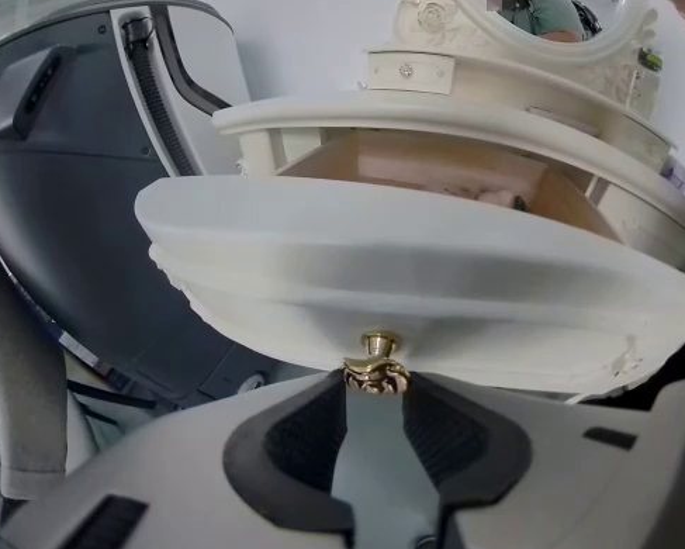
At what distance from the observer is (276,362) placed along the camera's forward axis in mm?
706

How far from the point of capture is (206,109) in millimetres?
345

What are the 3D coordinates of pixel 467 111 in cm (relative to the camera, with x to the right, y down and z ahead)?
(10.0, -13.7, 13.2)

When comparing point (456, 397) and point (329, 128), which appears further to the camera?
point (329, 128)

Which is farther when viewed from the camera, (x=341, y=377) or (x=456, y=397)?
(x=341, y=377)

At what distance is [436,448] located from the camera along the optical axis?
0.227 ft

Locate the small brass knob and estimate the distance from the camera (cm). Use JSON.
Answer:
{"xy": [377, 348], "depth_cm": 9.9}

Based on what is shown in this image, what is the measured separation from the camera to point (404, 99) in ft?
0.48

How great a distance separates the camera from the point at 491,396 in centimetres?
5.9

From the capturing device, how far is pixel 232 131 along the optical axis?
0.24 metres

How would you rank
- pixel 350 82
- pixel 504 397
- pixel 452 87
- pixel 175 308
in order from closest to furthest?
pixel 504 397
pixel 452 87
pixel 175 308
pixel 350 82

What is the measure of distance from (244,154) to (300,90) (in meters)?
0.45

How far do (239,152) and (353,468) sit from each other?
0.84 m

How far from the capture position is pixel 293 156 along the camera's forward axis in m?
0.28

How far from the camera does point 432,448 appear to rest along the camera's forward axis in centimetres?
7.2

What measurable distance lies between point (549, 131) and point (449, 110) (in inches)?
3.73

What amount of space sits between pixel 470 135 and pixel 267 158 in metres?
0.26

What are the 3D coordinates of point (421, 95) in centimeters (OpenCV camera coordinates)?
(6.3, -15.6, 14.2)
